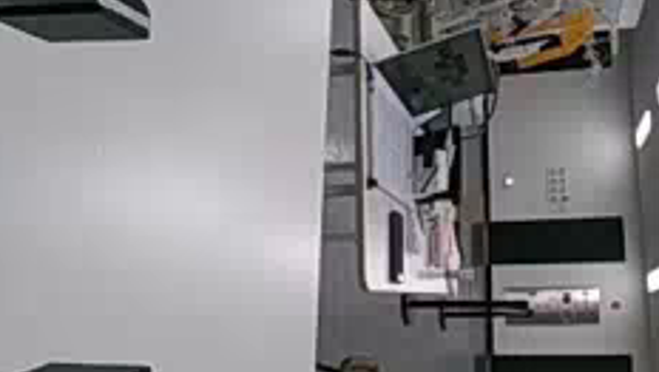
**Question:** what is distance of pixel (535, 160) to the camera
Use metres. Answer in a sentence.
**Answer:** Seen from the camera, pixel (535, 160) lies at a depth of 8.28 m.

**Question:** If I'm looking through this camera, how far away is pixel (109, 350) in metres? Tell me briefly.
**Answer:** The camera's distance to pixel (109, 350) comes out to 0.36 m.

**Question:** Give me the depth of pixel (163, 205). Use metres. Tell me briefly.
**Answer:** Along the camera's viewing axis, pixel (163, 205) is 0.41 m out.

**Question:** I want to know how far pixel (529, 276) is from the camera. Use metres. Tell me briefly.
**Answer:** Pixel (529, 276) lies at roughly 8.28 m from the camera.

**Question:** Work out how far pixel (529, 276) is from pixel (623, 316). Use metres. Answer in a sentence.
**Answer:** The actual distance between pixel (529, 276) and pixel (623, 316) is close to 1.39 m.

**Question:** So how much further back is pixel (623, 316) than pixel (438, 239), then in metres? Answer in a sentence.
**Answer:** Pixel (623, 316) sits deeper in the scene than pixel (438, 239), by 6.24 m.

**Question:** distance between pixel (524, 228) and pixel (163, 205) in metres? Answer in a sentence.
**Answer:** Measured in 3D, the distance from pixel (524, 228) to pixel (163, 205) is 8.40 m.

